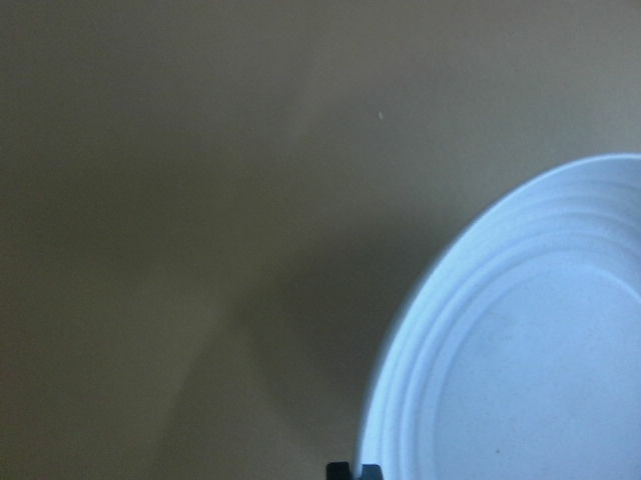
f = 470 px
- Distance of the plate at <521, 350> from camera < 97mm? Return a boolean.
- false
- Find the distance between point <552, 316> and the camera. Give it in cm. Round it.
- around 20cm
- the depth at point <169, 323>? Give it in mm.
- around 208mm
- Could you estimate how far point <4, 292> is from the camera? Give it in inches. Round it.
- around 8in
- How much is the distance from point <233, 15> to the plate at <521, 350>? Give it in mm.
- around 192mm
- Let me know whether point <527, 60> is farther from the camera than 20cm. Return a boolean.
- true
